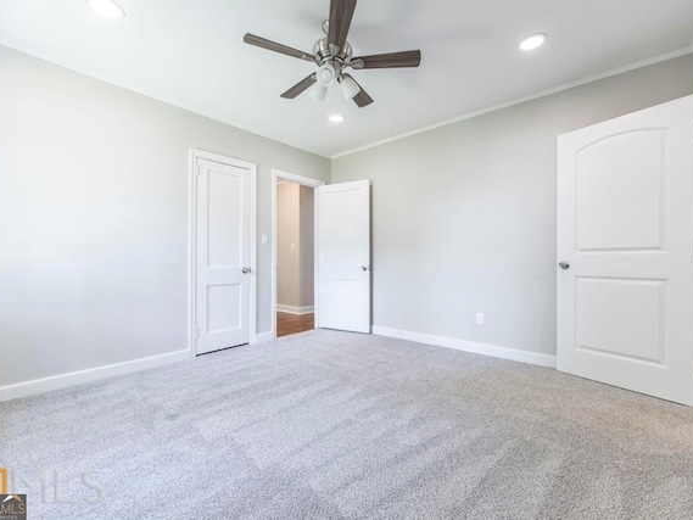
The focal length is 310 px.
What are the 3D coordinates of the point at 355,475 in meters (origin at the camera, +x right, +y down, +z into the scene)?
(0.04, 0.97, 1.42)

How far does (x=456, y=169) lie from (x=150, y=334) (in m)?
3.48

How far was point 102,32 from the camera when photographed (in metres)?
2.05

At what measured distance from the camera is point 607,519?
120 centimetres

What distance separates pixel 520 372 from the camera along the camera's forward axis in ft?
8.99

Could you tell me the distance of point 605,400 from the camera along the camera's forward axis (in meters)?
2.20

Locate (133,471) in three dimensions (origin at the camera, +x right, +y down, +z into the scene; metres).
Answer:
(-0.98, 0.97, 1.42)

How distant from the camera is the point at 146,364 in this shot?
2.80 metres

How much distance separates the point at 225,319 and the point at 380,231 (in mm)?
2163

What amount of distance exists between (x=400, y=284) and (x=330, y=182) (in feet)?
6.20

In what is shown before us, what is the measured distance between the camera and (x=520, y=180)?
9.94 ft

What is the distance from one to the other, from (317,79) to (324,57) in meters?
0.14

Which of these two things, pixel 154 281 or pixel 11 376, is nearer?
pixel 11 376

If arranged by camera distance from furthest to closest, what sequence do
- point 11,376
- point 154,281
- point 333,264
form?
point 333,264 → point 154,281 → point 11,376

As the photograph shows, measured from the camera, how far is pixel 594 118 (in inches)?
105

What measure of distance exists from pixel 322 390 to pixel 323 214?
8.89 feet

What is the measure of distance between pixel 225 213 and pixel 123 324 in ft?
4.72

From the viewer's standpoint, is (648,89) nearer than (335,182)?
Yes

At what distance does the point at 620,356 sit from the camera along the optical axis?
2395 mm

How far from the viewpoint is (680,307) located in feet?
7.00

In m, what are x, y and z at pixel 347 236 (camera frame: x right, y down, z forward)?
(0.01, -0.32, 4.27)

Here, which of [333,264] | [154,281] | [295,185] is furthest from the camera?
[295,185]
